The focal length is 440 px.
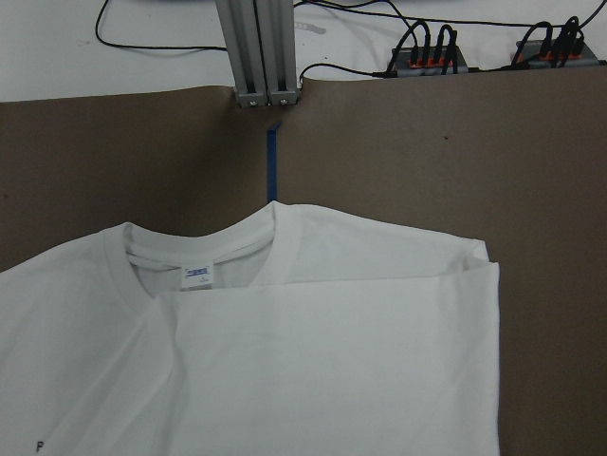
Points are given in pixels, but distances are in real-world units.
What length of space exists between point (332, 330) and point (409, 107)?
0.252 m

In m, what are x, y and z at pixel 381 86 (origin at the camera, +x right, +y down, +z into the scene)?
(0.085, -0.155, 0.486)

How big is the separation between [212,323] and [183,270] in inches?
2.34

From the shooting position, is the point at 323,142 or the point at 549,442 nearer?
the point at 549,442

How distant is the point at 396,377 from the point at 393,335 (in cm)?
3.6

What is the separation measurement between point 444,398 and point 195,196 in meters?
0.303

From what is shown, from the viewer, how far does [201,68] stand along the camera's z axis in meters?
0.626

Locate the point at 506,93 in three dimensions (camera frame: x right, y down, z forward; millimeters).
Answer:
(222, -146, 481)

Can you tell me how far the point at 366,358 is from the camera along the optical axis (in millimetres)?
395

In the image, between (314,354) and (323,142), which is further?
(323,142)

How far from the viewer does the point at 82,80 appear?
62.3 centimetres

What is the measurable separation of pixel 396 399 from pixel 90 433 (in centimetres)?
26.7

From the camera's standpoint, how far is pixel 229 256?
42.7 centimetres

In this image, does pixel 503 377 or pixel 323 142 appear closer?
pixel 503 377

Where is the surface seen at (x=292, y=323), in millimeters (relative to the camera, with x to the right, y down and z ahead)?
(-11, 89, 405)

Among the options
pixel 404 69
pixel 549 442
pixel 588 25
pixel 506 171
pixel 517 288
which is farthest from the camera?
pixel 588 25

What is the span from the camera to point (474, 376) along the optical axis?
0.388m

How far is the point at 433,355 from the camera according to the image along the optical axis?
1.294 ft

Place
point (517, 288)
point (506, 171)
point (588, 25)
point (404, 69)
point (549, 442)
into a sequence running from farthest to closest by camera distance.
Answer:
1. point (588, 25)
2. point (404, 69)
3. point (506, 171)
4. point (517, 288)
5. point (549, 442)

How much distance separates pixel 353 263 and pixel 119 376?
237 millimetres

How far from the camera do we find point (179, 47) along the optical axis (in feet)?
2.093

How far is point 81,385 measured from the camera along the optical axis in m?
0.391

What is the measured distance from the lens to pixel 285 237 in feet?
1.408
